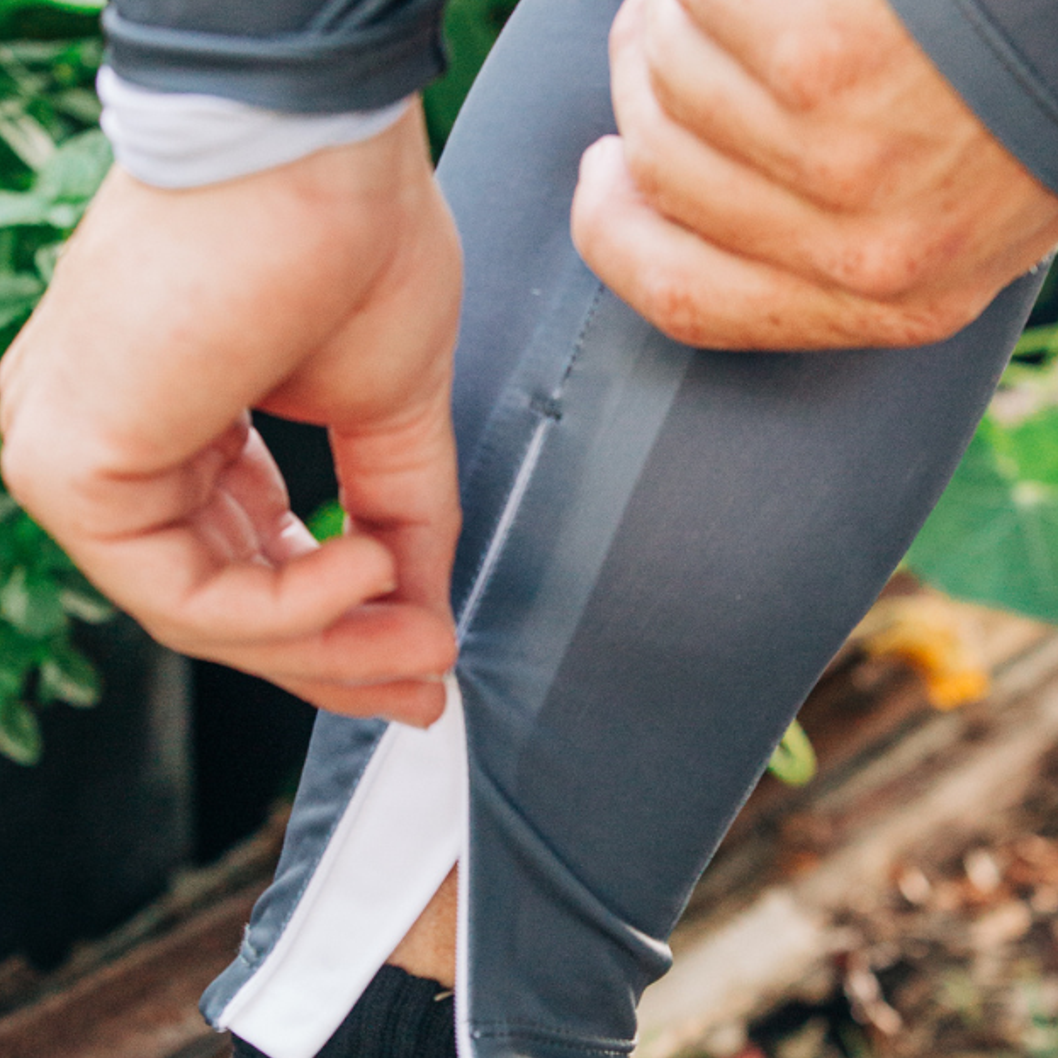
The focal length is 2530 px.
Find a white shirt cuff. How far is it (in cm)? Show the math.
Location: (216, 131)
Edges: (102, 131), (396, 121)
Size in pixels = sqrt((396 - 102)^2 + (131 - 121)^2) = 294 px
Physical size ≈ 6.3 cm
Distance from the camera = focal length * physical size / size in pixels = 2530 * 6.3 / 294 = 54.2 cm
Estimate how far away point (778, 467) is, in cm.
63.1
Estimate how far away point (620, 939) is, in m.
0.669
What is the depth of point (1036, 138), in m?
0.564
